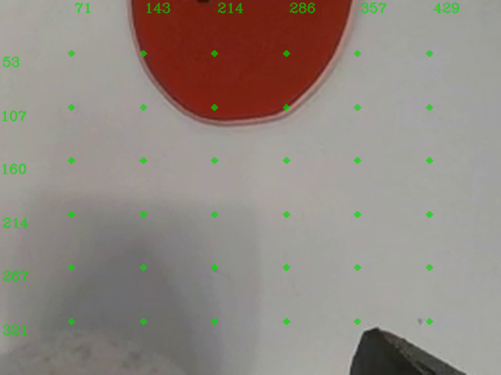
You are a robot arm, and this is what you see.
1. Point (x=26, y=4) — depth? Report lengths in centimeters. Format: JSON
{"result_cm": 30.6}
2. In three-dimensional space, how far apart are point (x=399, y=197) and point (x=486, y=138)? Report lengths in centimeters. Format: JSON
{"result_cm": 3.3}
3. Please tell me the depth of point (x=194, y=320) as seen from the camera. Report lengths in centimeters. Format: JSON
{"result_cm": 30.9}
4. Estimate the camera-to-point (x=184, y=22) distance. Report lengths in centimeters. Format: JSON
{"result_cm": 29.6}
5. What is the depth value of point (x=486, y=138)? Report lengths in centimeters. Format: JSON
{"result_cm": 28.6}
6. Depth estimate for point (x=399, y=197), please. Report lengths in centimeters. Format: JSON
{"result_cm": 29.2}
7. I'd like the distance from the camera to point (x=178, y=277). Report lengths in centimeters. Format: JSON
{"result_cm": 30.9}
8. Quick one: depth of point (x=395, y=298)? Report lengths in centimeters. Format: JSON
{"result_cm": 29.7}
